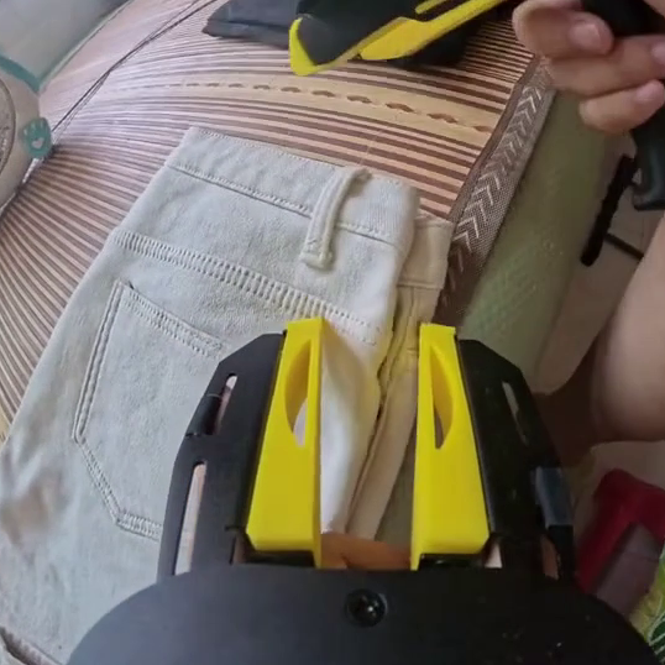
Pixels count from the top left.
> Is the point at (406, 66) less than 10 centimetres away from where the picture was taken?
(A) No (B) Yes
(A) No
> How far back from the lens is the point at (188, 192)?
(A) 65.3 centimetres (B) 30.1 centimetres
(B) 30.1 centimetres
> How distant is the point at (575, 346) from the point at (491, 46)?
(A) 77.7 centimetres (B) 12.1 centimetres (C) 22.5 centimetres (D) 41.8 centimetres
(A) 77.7 centimetres
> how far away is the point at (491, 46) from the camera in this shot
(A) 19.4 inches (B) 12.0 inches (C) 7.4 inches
(B) 12.0 inches
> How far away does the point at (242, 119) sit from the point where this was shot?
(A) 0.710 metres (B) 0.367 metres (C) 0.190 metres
(B) 0.367 metres
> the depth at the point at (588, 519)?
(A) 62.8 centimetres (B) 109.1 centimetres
(A) 62.8 centimetres
